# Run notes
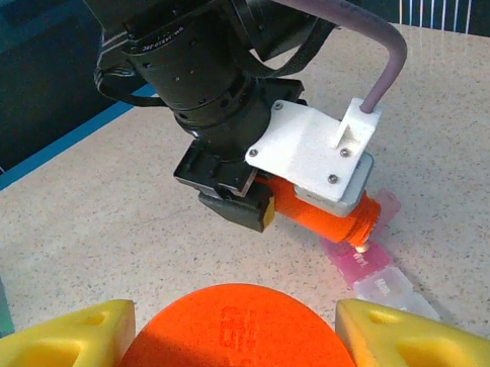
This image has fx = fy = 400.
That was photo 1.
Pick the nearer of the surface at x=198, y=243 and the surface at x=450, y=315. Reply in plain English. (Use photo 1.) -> The surface at x=450, y=315 is in front.
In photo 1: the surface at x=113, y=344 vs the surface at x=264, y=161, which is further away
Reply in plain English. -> The more distant is the surface at x=264, y=161.
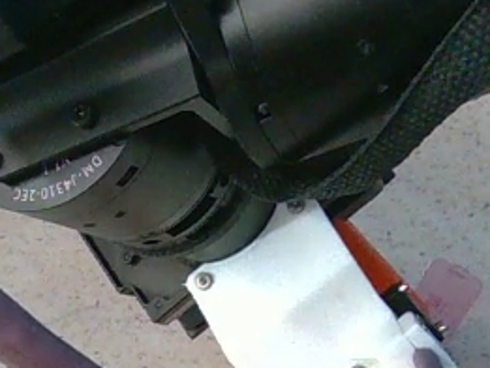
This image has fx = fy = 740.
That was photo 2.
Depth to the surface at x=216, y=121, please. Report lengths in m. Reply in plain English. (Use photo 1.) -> Approximately 0.245 m.
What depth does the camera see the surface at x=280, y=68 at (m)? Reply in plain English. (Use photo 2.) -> 0.154 m.
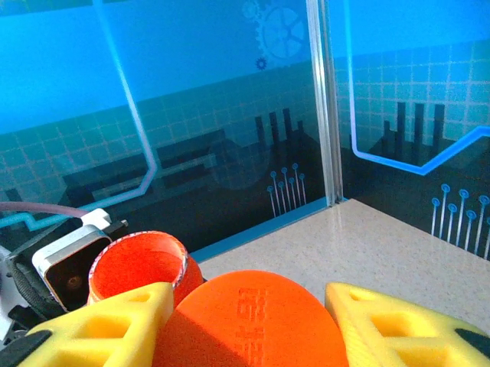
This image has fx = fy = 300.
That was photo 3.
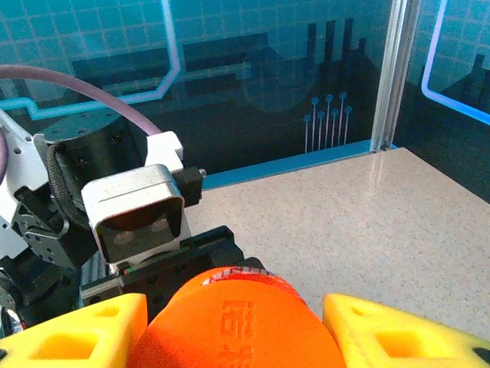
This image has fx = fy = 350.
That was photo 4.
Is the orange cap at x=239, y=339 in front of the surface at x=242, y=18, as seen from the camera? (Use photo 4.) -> yes
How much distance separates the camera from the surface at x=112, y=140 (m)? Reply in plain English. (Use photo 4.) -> Roughly 0.229 m from the viewpoint.
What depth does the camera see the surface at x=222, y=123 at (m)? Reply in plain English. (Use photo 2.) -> About 0.163 m from the camera.
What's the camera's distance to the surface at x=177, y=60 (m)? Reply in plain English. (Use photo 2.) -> 0.154 m, roughly.
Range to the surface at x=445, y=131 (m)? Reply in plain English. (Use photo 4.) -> Looks like 0.741 m.
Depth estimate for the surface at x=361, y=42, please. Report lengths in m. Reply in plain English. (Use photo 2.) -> Depth: 0.152 m.
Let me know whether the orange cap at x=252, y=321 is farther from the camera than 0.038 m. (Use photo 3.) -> yes
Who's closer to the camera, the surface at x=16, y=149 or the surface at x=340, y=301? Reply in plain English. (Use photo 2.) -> That's the surface at x=16, y=149.
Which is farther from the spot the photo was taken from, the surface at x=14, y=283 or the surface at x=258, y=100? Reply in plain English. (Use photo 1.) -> The surface at x=14, y=283, by depth.
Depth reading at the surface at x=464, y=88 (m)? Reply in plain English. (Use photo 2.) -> Maybe 0.160 m.
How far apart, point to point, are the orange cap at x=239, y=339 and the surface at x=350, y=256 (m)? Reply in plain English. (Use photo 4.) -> Roughly 0.544 m.
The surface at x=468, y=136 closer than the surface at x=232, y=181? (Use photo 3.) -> yes
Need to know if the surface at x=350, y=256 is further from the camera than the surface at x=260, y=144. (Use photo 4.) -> no
